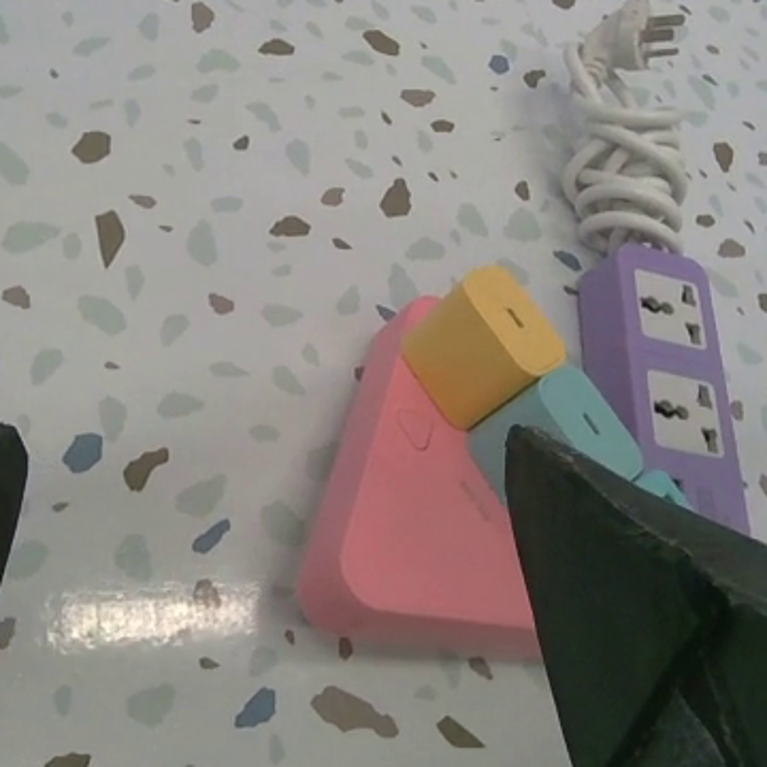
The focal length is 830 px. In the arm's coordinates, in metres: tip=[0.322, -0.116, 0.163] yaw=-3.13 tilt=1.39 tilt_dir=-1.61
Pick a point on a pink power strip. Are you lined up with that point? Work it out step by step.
Pink power strip: at (410, 565)
Spot straight below the gripper: (147, 607)
Error right in the image ~ 0.076 m
Error up in the image ~ 0.008 m
Image right, in the arm's axes = (cos(yaw), sin(yaw)) = (cos(-3.13), sin(-3.13)) = (-1.000, -0.012)
Image up, in the arm's axes = (-sin(yaw), cos(yaw)) = (0.012, -1.000)
Move = error right * image right + error up * image up = 0.076 * (-1.000, -0.012) + 0.008 * (0.012, -1.000) = (-0.076, -0.009) m
New position = tip + move = (0.322, -0.116) + (-0.076, -0.009) = (0.246, -0.125) m
Distance to move = sqrt((-0.076)**2 + (-0.009)**2) = 0.077 m
Lined up (within 0.02 m)? 0.077 >= 0.02, so no
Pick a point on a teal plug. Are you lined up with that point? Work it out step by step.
Teal plug: at (561, 405)
Spot straight below the gripper: (147, 607)
Error right in the image ~ 0.119 m
Error up in the image ~ 0.055 m
Image right, in the arm's axes = (cos(yaw), sin(yaw)) = (cos(-3.13), sin(-3.13)) = (-1.000, -0.012)
Image up, in the arm's axes = (-sin(yaw), cos(yaw)) = (0.012, -1.000)
Move = error right * image right + error up * image up = 0.119 * (-1.000, -0.012) + 0.055 * (0.012, -1.000) = (-0.118, -0.056) m
New position = tip + move = (0.322, -0.116) + (-0.118, -0.056) = (0.204, -0.172) m
Distance to move = sqrt((-0.118)**2 + (-0.056)**2) = 0.131 m
Lined up (within 0.02 m)? 0.131 >= 0.02, so no
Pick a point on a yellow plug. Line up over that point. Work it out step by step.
Yellow plug: at (486, 341)
Spot straight below the gripper: (147, 607)
Error right in the image ~ 0.096 m
Error up in the image ~ 0.076 m
Image right, in the arm's axes = (cos(yaw), sin(yaw)) = (cos(-3.13), sin(-3.13)) = (-1.000, -0.012)
Image up, in the arm's axes = (-sin(yaw), cos(yaw)) = (0.012, -1.000)
Move = error right * image right + error up * image up = 0.096 * (-1.000, -0.012) + 0.076 * (0.012, -1.000) = (-0.095, -0.077) m
New position = tip + move = (0.322, -0.116) + (-0.095, -0.077) = (0.227, -0.193) m
Distance to move = sqrt((-0.095)**2 + (-0.077)**2) = 0.122 m
Lined up already (within 0.02 m)? 0.122 >= 0.02, so no
